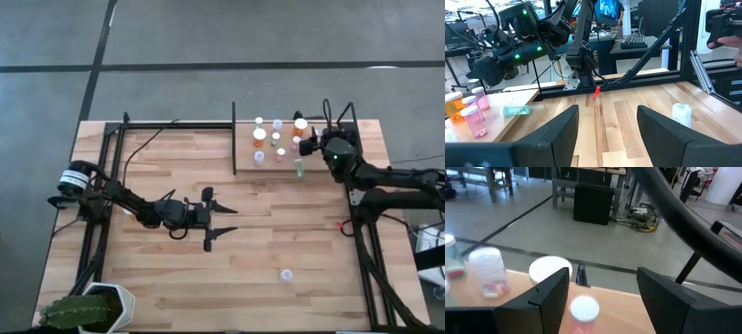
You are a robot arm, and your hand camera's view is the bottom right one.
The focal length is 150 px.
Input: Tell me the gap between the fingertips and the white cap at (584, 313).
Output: About 4.5 centimetres from the white cap at (584, 313).
